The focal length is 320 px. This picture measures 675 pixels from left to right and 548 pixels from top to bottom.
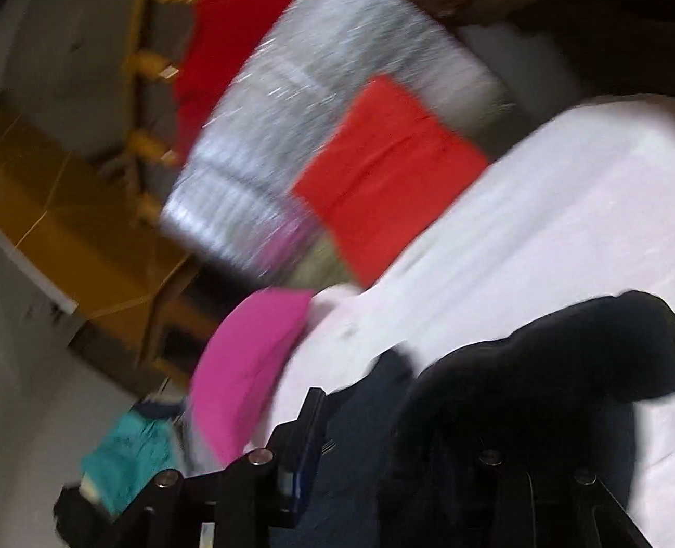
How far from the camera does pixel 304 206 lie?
934mm

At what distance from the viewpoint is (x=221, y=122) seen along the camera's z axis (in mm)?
794

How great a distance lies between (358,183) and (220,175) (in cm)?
44.0

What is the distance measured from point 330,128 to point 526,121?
20.45 inches

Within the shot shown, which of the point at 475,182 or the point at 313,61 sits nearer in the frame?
the point at 475,182

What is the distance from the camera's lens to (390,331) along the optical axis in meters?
0.479

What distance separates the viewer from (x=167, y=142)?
3.089ft

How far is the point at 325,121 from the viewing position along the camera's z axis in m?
0.780

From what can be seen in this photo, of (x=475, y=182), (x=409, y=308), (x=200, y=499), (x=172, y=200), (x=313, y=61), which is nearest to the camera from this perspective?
(x=200, y=499)

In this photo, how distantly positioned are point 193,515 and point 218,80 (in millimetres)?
955

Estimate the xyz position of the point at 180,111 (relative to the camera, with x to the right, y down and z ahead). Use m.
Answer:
(-0.483, -0.500, 0.797)

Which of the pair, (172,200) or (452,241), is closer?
(452,241)

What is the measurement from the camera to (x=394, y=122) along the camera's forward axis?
66.6 cm

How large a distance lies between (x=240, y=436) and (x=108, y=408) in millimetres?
4048

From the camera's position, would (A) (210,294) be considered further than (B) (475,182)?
Yes

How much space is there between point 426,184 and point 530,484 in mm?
631

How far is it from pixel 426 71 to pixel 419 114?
150mm

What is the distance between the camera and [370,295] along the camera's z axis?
24.95 inches

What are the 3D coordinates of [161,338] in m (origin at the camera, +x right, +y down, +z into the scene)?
(-0.635, 0.210, 1.005)

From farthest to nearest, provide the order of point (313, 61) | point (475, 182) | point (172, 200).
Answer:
point (172, 200)
point (313, 61)
point (475, 182)

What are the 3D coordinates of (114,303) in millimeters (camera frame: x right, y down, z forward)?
(-812, 77, 949)

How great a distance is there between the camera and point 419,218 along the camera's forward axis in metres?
0.627

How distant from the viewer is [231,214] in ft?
3.176
